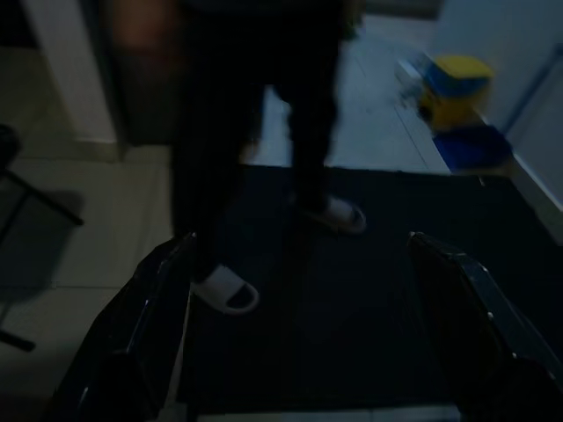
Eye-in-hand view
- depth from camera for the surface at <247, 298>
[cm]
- approx. 97.1 centimeters
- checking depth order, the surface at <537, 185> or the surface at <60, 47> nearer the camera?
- the surface at <60, 47>
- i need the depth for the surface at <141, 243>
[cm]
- approx. 106.3 centimeters
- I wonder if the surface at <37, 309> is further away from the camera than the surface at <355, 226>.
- no
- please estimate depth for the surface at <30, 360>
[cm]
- approx. 83.2 centimeters
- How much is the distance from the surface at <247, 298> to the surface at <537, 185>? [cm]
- approx. 115.2 centimeters
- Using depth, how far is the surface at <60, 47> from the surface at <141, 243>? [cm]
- approx. 58.4 centimeters
